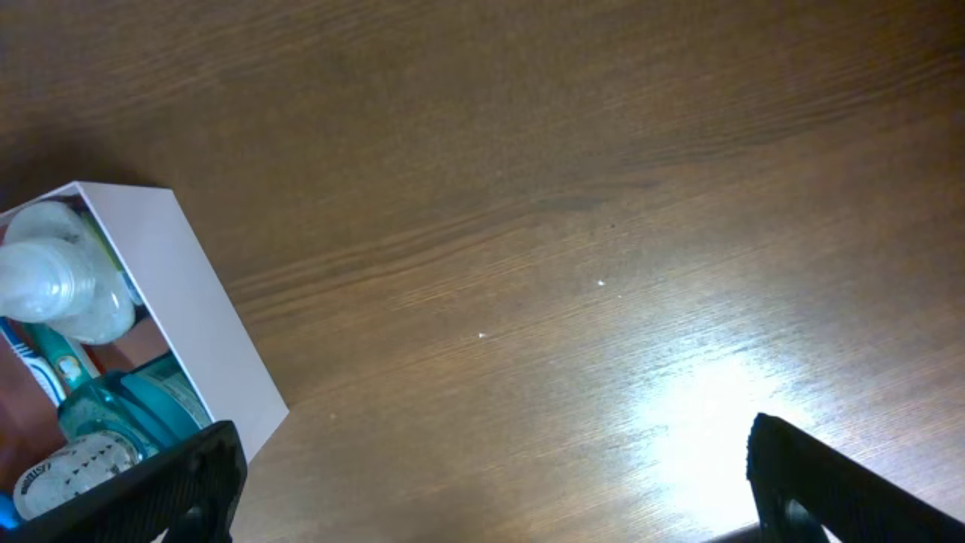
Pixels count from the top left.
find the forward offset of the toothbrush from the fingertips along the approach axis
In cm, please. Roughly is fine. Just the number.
21
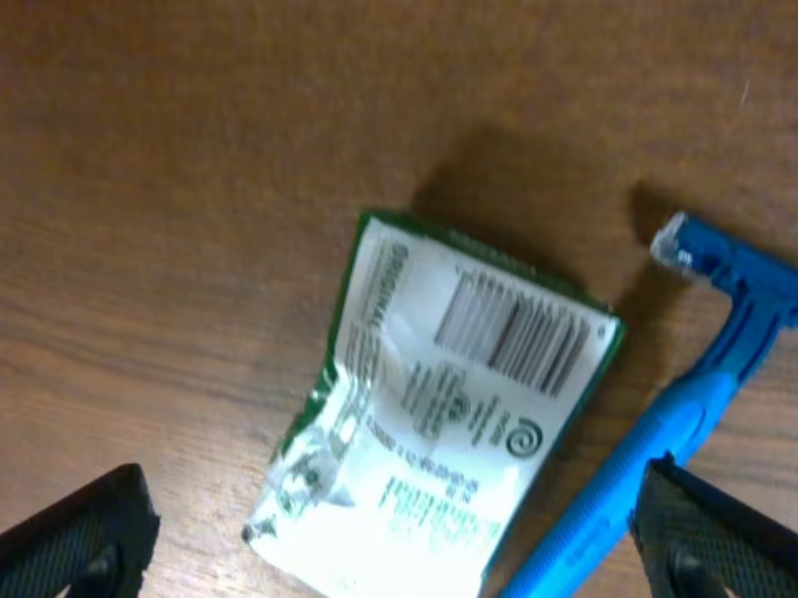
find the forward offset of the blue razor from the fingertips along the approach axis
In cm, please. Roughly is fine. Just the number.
2
